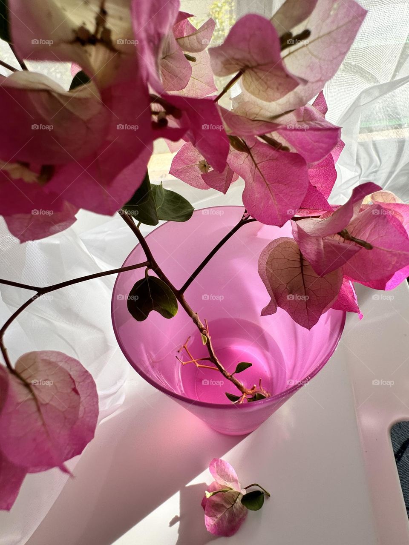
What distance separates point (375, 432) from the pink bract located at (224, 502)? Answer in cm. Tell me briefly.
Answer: The real-world distance between point (375, 432) and the pink bract located at (224, 502) is approximately 10.9 cm.
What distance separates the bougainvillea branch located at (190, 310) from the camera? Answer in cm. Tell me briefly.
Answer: From the lens, the bougainvillea branch located at (190, 310) is about 31.0 cm away.
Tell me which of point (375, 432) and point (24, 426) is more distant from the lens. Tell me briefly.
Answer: Between point (375, 432) and point (24, 426), the object deeper in the scene is point (375, 432).
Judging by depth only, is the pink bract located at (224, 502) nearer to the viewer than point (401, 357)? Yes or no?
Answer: yes
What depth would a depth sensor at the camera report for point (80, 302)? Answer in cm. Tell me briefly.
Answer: In camera coordinates, point (80, 302) has a depth of 47.4 cm.
